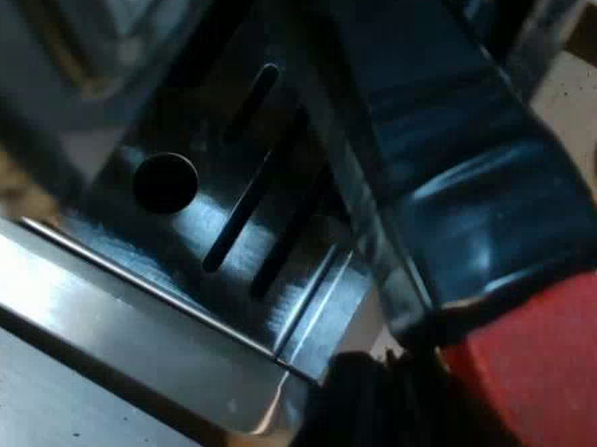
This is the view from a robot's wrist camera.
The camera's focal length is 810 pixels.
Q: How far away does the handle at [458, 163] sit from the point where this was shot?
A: Roughly 9.5cm from the viewpoint.
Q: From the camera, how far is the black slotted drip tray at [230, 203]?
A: About 24.2cm.
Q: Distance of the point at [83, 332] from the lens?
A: I'd say 23.5cm.
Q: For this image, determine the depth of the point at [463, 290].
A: Maybe 9.0cm.
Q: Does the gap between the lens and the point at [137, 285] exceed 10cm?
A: yep
